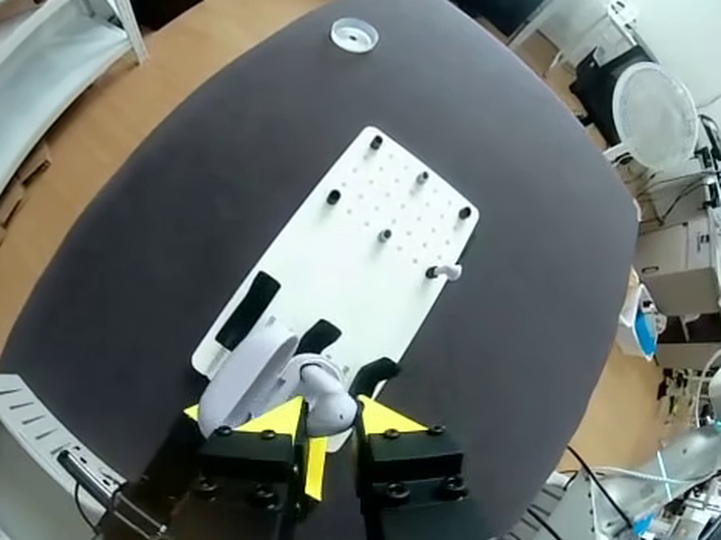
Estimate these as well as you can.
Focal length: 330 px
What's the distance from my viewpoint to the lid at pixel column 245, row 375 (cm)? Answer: I'd estimate 9.9 centimeters.
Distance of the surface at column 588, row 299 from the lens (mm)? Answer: It's 403 millimeters away.
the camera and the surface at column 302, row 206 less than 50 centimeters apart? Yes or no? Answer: yes
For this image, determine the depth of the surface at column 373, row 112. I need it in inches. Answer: 13.4 inches, roughly.
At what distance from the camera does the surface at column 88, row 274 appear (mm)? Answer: Somewhere near 233 millimeters.
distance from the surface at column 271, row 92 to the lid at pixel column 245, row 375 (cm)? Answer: It comes to 31.9 centimeters.
